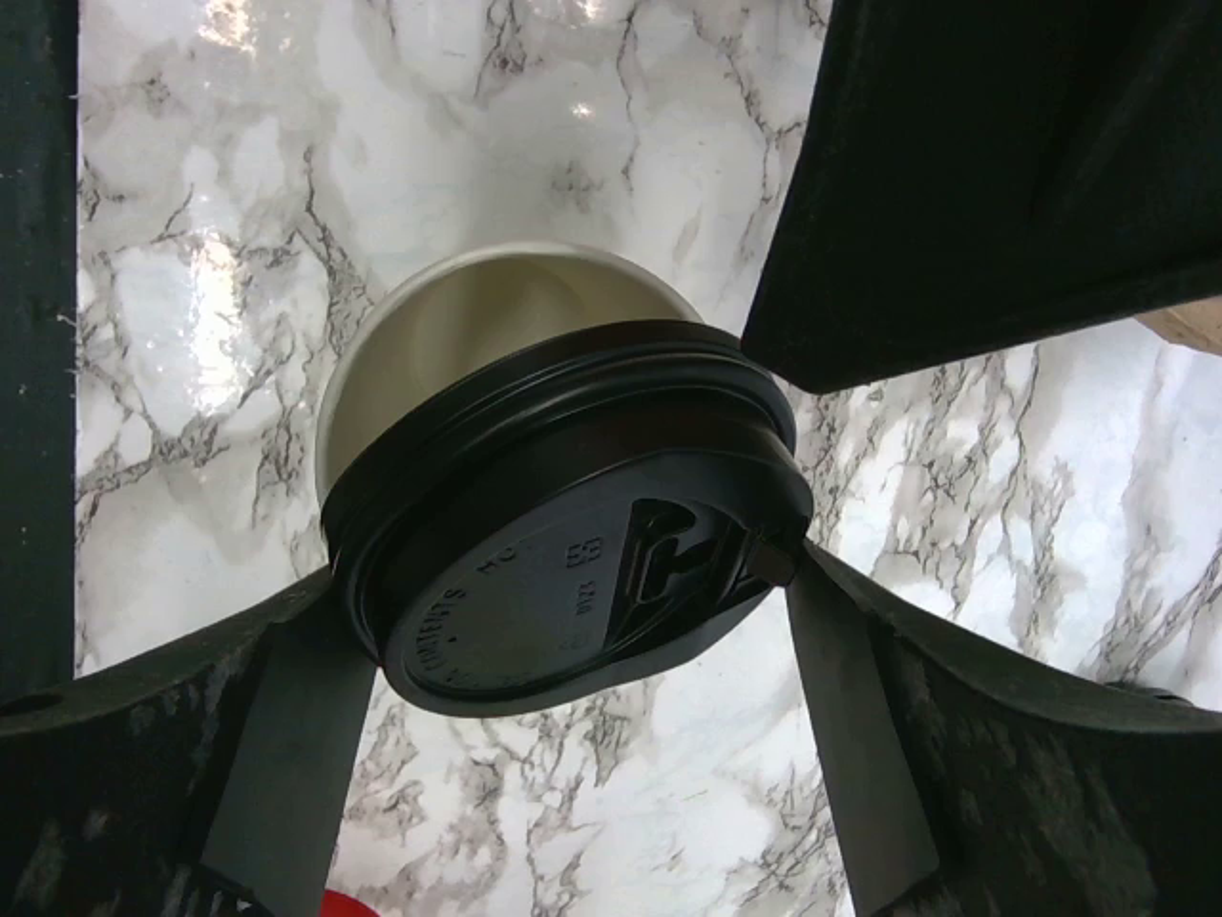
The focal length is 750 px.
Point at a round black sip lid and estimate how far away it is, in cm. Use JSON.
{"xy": [545, 539], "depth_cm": 10.8}
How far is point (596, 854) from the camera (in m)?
0.354
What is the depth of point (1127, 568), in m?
0.359
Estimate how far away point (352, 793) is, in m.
0.311
